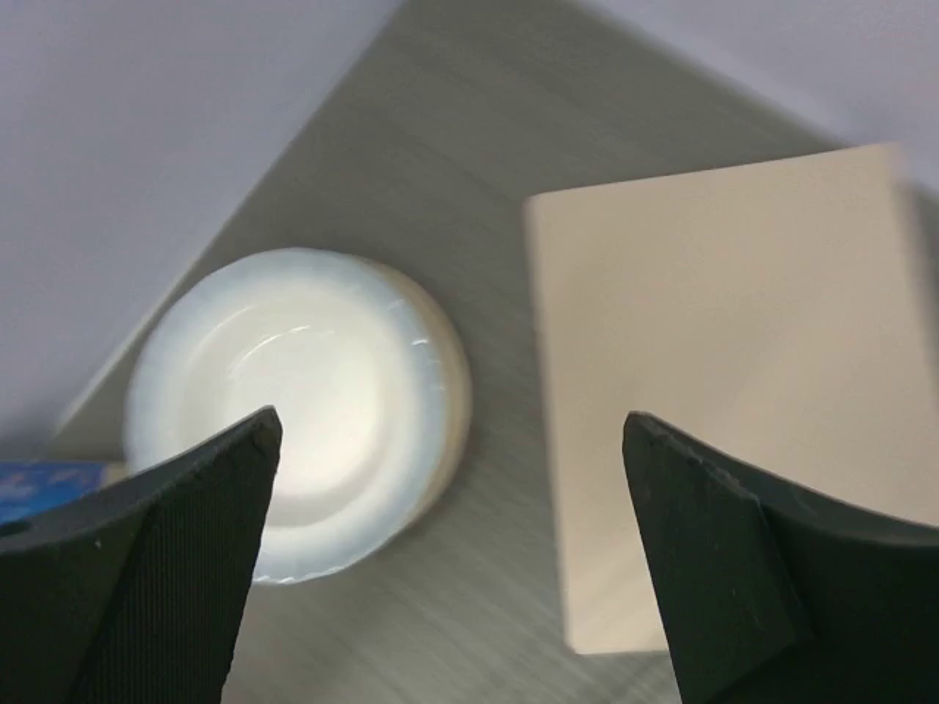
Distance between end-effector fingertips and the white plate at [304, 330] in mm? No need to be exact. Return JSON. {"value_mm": 262}
